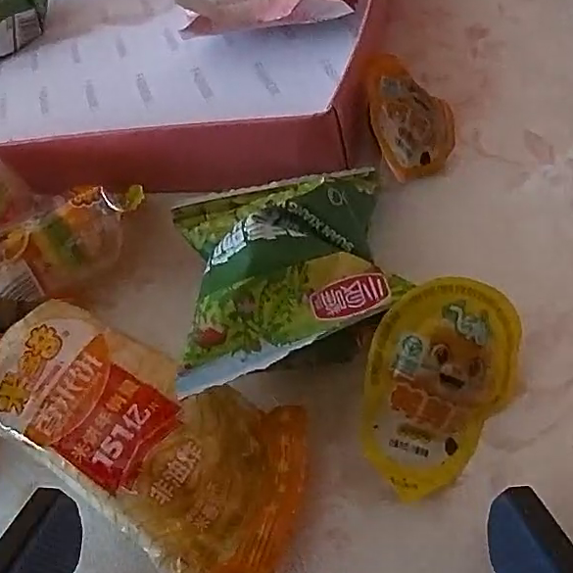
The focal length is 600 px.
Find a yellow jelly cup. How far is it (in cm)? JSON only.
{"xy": [434, 377], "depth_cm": 12.8}
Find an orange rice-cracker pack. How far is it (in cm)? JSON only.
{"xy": [148, 438], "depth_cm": 12.8}
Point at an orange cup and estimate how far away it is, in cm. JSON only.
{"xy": [408, 121], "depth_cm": 16.6}
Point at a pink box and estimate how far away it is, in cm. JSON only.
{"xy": [91, 157], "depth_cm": 17.7}
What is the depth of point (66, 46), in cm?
26.3
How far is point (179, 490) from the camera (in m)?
0.123
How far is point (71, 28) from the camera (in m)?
0.273
